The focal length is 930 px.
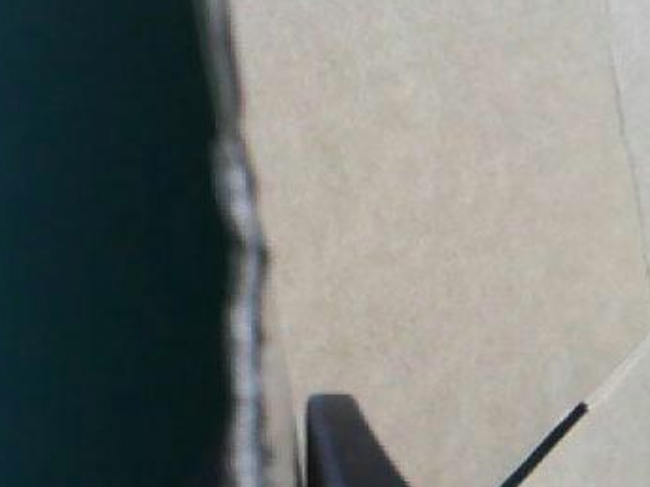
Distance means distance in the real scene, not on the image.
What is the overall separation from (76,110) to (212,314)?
63mm

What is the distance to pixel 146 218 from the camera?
23.8cm

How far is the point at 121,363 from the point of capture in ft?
0.740

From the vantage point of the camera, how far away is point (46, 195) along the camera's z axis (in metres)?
0.226

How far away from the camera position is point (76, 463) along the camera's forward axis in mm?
215

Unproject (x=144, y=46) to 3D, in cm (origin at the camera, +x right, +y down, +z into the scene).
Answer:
(-4.9, -5.3, 24.9)

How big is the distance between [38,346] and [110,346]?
0.67 inches

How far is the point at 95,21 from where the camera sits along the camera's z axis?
0.243 m

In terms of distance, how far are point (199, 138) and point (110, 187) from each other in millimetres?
30

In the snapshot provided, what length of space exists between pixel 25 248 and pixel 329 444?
0.141 meters

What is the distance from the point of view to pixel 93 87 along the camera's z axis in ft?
0.782

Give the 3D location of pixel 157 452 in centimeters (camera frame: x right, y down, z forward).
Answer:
(-4.0, 5.0, 22.5)

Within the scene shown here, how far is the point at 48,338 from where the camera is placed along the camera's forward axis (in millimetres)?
218

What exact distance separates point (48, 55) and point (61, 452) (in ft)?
0.323

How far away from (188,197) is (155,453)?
66 mm

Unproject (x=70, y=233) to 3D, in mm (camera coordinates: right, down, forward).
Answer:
(-62, -3, 227)

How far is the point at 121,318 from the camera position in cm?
22.8

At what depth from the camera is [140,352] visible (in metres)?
0.229
